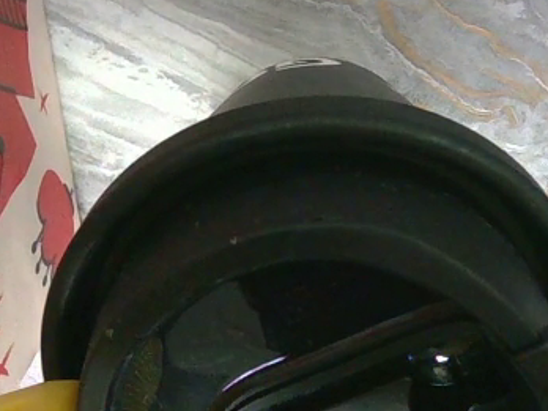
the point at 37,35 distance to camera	175 millimetres
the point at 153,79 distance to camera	192 millimetres
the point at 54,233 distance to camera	183 millimetres
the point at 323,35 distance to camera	185 millimetres
